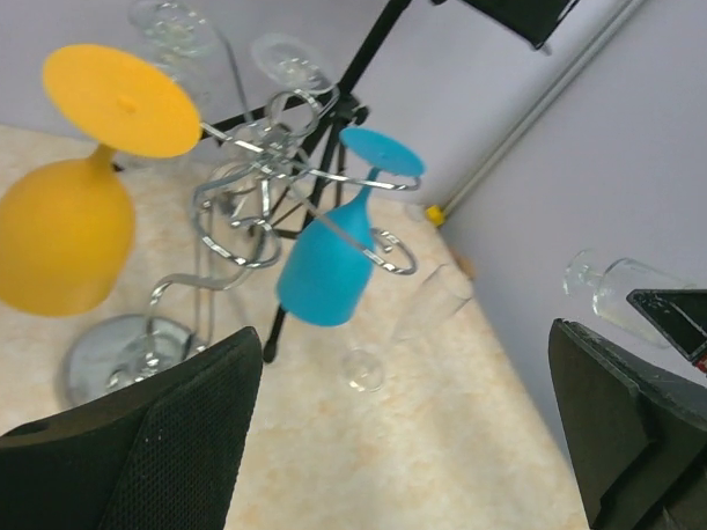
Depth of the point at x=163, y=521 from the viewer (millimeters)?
I'd say 92 millimeters.
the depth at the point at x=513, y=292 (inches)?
It's about 39.2 inches away.
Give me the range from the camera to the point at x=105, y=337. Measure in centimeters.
The camera is 53.4 centimeters from the point at x=105, y=337.
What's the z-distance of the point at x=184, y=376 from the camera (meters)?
Depth: 0.107 meters.
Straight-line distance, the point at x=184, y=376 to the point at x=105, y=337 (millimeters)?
Around 481 millimeters.
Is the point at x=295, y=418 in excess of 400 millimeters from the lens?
yes
